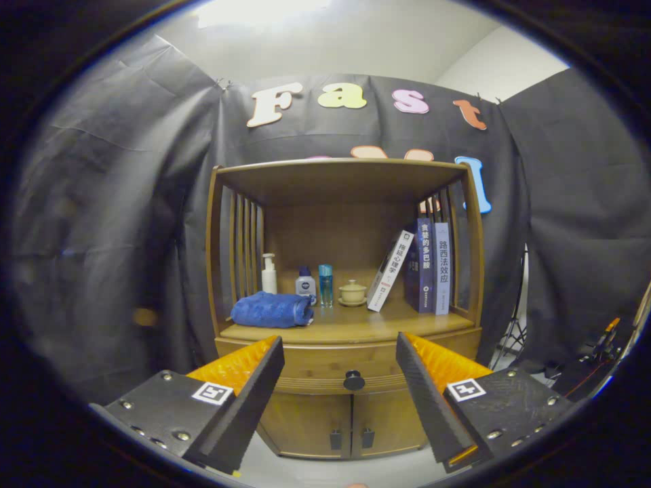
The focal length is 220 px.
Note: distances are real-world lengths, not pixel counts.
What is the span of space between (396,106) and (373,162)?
78.5 cm

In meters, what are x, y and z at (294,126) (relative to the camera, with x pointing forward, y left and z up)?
(0.851, 0.146, 0.599)

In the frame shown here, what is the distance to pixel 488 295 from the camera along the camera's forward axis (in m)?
0.76

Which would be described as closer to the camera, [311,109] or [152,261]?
[152,261]

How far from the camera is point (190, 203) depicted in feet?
2.51

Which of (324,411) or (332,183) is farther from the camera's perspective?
(332,183)

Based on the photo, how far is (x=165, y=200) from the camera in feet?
2.12

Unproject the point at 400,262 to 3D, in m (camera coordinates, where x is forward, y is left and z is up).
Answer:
(0.546, -0.192, -0.054)

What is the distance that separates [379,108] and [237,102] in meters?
0.74

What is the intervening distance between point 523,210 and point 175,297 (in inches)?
63.22

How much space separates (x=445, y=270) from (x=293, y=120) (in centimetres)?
92.0

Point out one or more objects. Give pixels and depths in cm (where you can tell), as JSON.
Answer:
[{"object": "saucer", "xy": [352, 303], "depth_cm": 60.0}, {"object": "rolled blue towel", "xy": [272, 310], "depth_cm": 43.7}, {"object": "slatted wooden hutch", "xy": [344, 176], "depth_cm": 47.8}, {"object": "slim clear blue bottle", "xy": [325, 284]}, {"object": "white book", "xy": [390, 270], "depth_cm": 54.9}, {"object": "closed wooden drawer", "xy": [337, 366], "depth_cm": 33.9}]

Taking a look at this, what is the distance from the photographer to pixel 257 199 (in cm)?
63.2

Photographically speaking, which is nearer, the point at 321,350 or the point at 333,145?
the point at 321,350

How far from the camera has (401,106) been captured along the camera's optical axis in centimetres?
84.6

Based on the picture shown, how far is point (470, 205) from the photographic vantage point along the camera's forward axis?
396 mm

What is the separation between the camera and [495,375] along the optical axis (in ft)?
0.18

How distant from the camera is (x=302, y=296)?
0.51m
